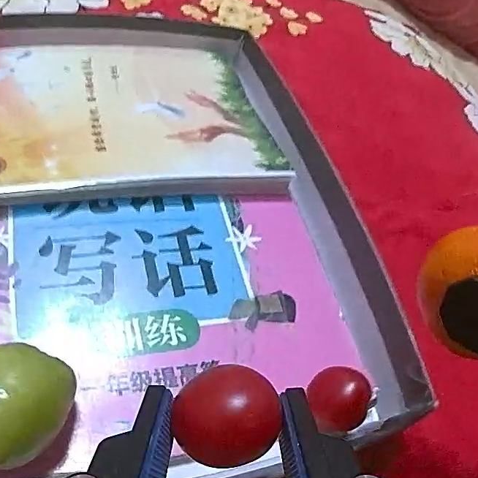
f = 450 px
Depth-wise, of the round red tomato at (224, 415) and the green fruit at (13, 395), the nearer is the round red tomato.
The round red tomato at (224, 415) has a width of 2.7 cm.
